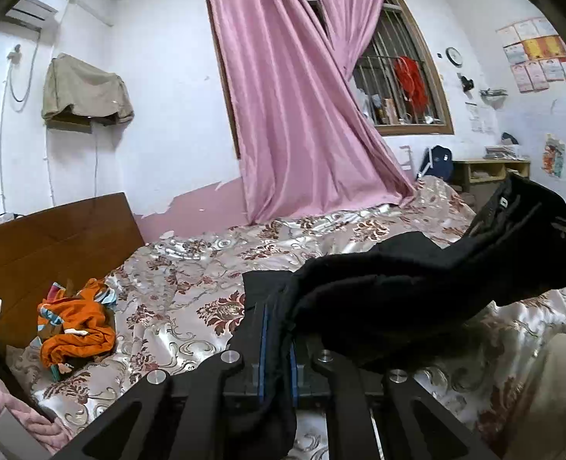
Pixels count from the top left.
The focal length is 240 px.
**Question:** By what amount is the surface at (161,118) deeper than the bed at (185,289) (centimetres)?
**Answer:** Something like 73 centimeters.

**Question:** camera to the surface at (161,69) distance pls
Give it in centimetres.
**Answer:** I'd say 131 centimeters.

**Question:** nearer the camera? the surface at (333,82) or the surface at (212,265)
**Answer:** Pretty sure it's the surface at (212,265).

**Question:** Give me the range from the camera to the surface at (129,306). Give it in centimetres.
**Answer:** 72 centimeters or so.

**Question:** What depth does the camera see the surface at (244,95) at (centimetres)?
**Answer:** Maybe 128 centimeters.

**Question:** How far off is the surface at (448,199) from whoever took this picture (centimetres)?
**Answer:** It's about 111 centimeters away.

